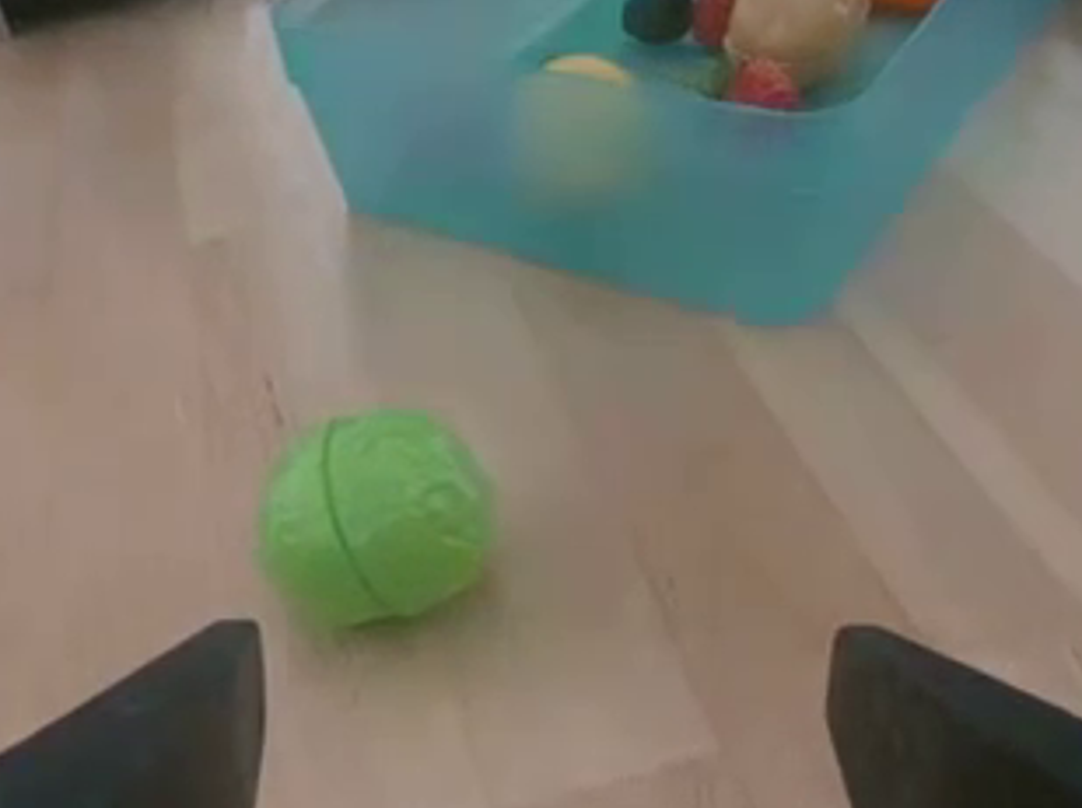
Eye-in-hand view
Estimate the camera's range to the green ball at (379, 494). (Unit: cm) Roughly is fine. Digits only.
24
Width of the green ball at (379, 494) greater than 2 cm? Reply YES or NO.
YES.
